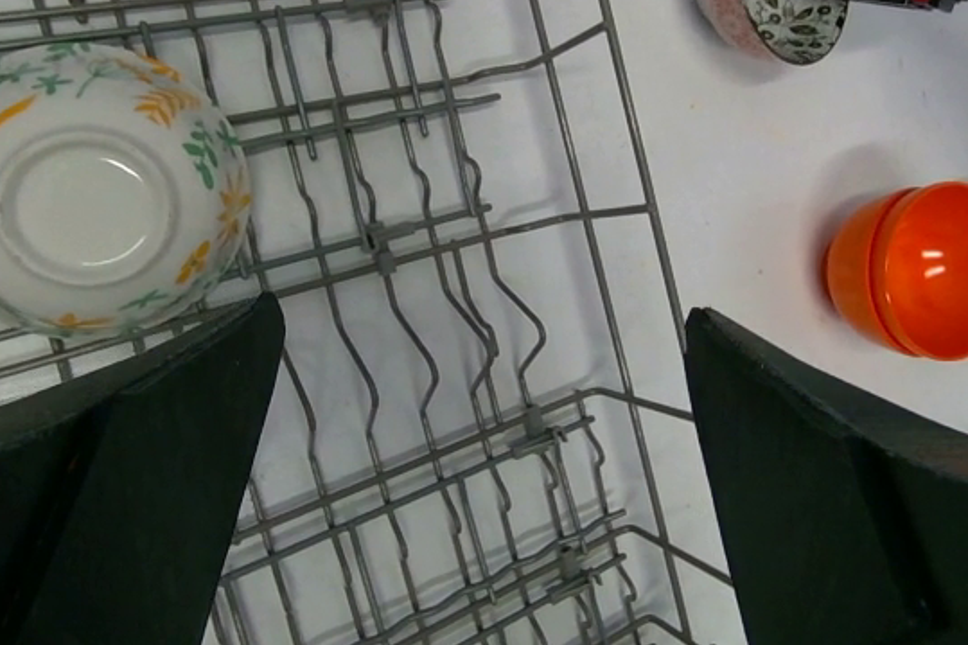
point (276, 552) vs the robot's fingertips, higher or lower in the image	lower
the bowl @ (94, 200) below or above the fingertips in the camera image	above
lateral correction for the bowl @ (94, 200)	left
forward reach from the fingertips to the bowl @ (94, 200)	3.2 inches
